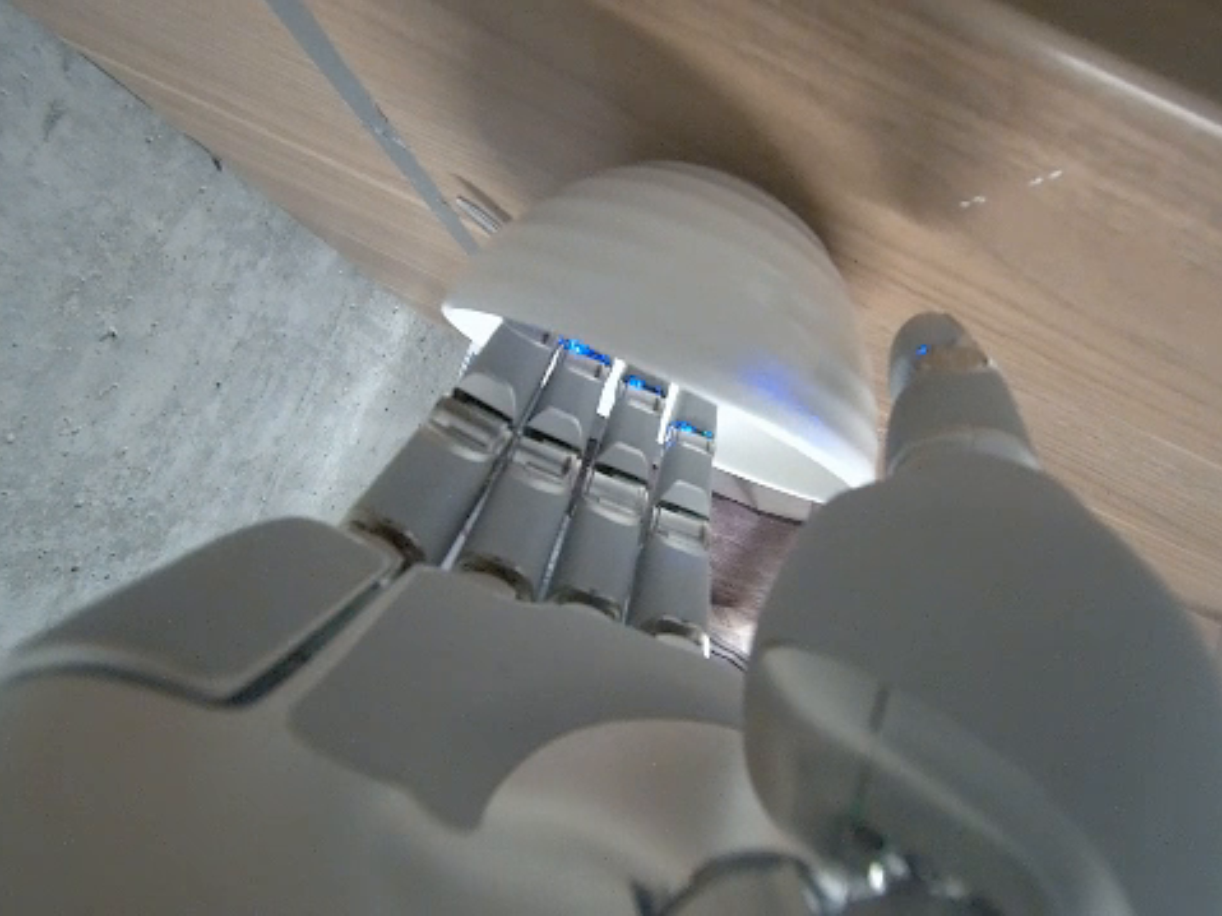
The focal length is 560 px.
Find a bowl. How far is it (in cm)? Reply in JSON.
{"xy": [664, 302], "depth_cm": 11.6}
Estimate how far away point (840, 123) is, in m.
0.125
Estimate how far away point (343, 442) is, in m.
0.738
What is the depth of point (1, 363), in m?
0.341
